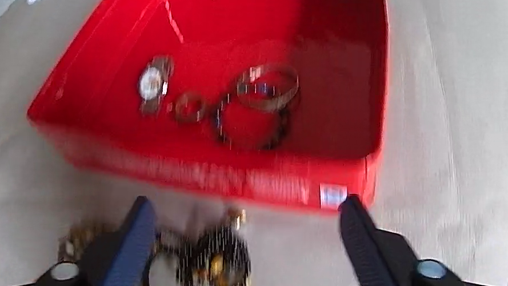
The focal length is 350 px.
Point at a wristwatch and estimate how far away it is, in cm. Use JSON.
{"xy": [153, 82], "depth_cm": 29.6}
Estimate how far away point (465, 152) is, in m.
0.209
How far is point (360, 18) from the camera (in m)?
0.308
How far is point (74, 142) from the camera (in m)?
0.228
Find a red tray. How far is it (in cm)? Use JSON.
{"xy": [229, 7], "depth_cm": 36.1}
